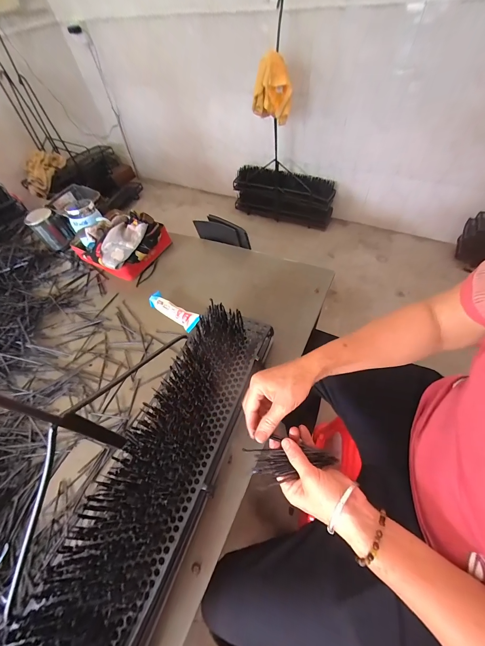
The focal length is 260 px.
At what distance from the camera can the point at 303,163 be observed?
1550 millimetres

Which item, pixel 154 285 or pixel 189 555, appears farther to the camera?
pixel 154 285

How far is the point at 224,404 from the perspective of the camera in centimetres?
43.7

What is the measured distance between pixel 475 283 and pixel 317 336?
0.392 meters

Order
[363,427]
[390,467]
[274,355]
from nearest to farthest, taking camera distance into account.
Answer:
[390,467] → [363,427] → [274,355]

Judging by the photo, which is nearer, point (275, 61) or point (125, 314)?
point (125, 314)

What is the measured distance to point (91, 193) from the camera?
2.957 ft

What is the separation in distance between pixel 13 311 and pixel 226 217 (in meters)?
1.587

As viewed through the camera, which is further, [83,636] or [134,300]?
[134,300]

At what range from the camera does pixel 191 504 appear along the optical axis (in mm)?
366

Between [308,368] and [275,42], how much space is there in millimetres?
1530

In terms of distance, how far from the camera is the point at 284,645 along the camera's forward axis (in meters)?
0.374

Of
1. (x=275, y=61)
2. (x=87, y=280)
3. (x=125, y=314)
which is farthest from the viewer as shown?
(x=275, y=61)

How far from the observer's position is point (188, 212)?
6.502ft

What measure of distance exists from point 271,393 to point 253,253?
1.585ft

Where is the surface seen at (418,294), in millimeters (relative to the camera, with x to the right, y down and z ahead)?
(935, -153, 1391)

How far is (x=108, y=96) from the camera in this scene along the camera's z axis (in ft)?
6.024

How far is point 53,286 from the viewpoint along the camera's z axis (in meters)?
0.780

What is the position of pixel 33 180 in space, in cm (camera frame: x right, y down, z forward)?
(-130.9, -89.4, 164.3)

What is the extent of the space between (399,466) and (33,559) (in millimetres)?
606

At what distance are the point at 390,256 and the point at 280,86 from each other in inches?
36.91

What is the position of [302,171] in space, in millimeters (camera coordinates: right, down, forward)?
(368, -936, 1620)

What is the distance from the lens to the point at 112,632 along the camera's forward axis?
31.5 cm
